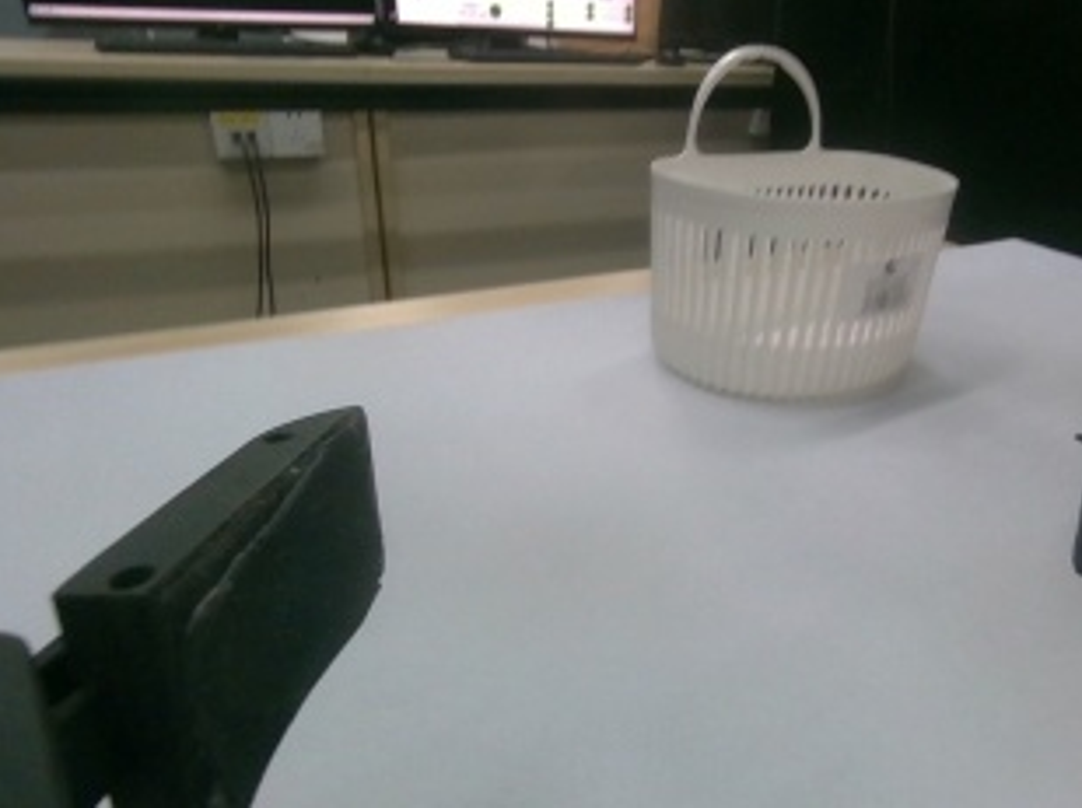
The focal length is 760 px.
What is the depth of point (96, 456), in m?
0.30
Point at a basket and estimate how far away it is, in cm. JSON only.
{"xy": [796, 236], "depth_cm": 32.8}
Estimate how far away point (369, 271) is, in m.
1.47
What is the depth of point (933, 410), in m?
0.37
